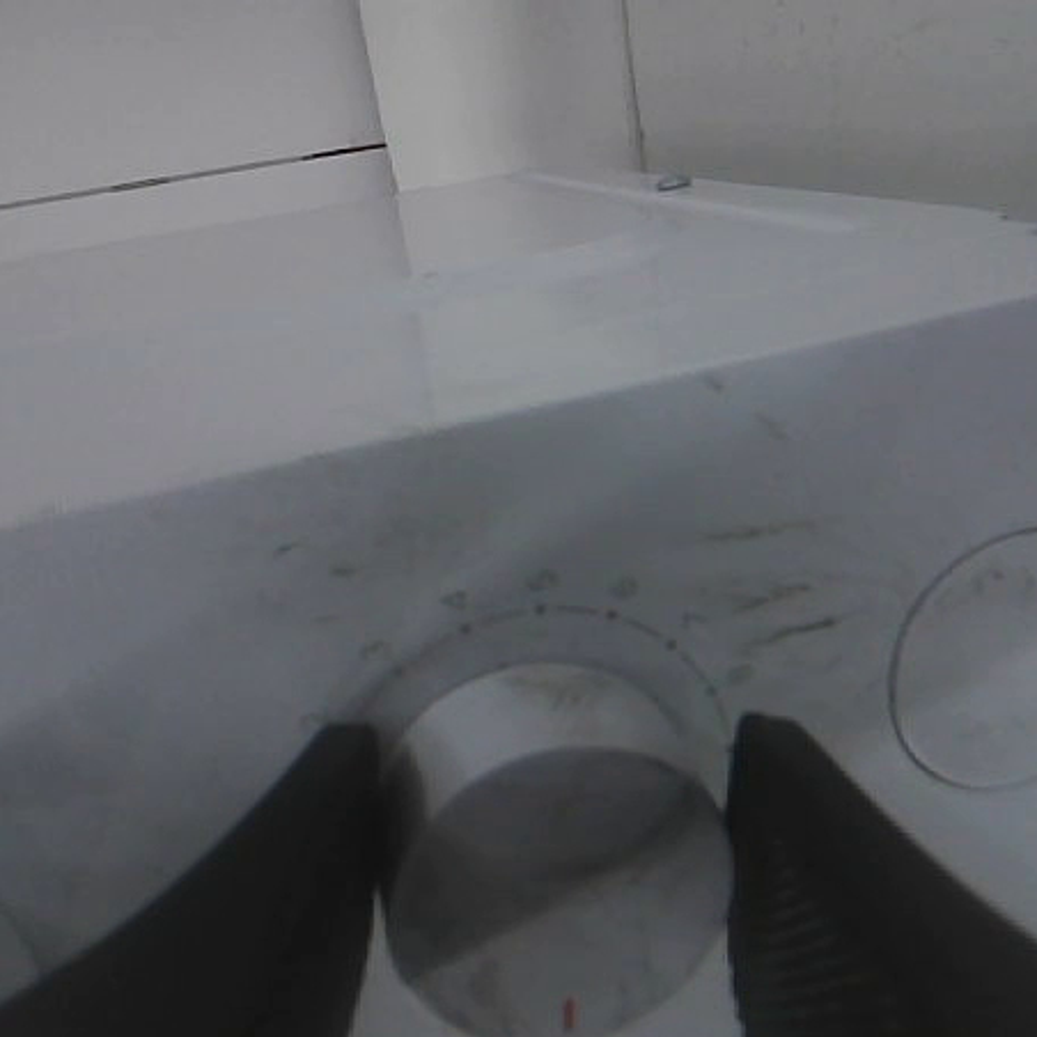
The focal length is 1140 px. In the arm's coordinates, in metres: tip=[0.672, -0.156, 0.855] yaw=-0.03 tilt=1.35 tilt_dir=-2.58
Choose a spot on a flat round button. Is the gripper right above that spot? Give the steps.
Flat round button: pixel (1015, 659)
Where the gripper would land: (548, 804)
Offset right in the picture ≈ -0.008 m, after correcting for the viewing angle (in raw pixels, the point is right of the landing spot)
Offset up in the picture ≈ -0.010 m, after correcting for the viewing angle (in raw pixels, the point is above the landing spot)
Picture right, in the arm's axes = (cos(yaw), sin(yaw)) = (cos(-0.03), sin(-0.03)) = (1.000, -0.030)
Picture up, in the arm's axes = (-sin(yaw), cos(yaw)) = (0.030, 1.000)
Move = offset right × picture right + offset up × picture up = -0.008 × (1.000, -0.030) + (-0.010) × (0.030, 1.000) = (-0.008, -0.010) m
Target = tip + move = (0.672, -0.156) + (-0.008, -0.010) = (0.664, -0.166) m
Length of the move = √((-0.008)² + (-0.010)²) = 0.013 m
Lined up (within 0.02 m)? 0.013 < 0.02, so yes
